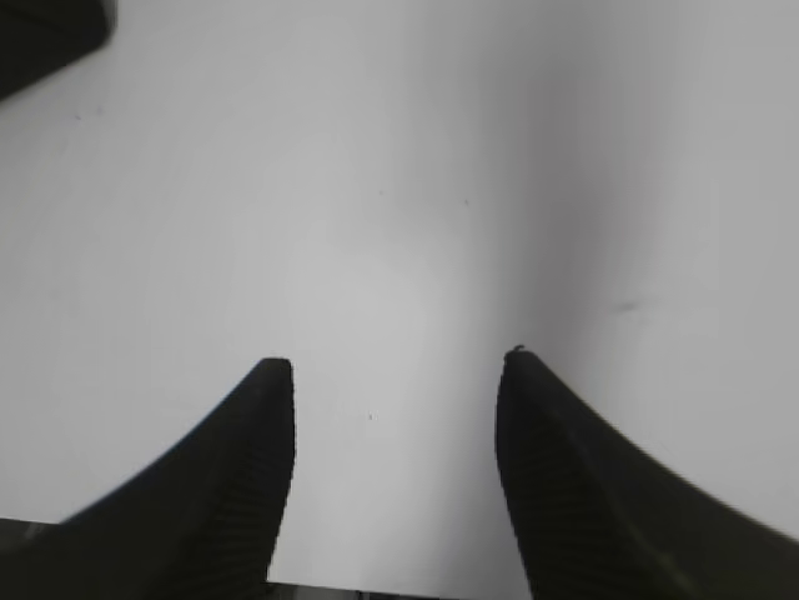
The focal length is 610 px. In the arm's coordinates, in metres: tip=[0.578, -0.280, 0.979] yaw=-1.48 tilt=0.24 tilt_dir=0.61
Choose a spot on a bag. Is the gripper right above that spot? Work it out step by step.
Bag: at (44, 30)
Going straight down, the gripper lands at: (436, 246)
Offset right in the image: about -0.153 m
Offset up in the image: about 0.094 m
Image right, in the arm's axes = (cos(yaw), sin(yaw)) = (cos(-1.48), sin(-1.48)) = (0.091, -0.996)
Image up, in the arm's axes = (-sin(yaw), cos(yaw)) = (0.996, 0.091)
Move = offset right * image right + offset up * image up = -0.153 * (0.091, -0.996) + 0.094 * (0.996, 0.091) = (0.080, 0.161) m
New position = tip + move = (0.578, -0.280) + (0.080, 0.161) = (0.658, -0.119) m
Length of the move = sqrt(0.080^2 + 0.161^2) = 0.180 m
Lined up (within 0.02 m)? 0.180 >= 0.02, so no
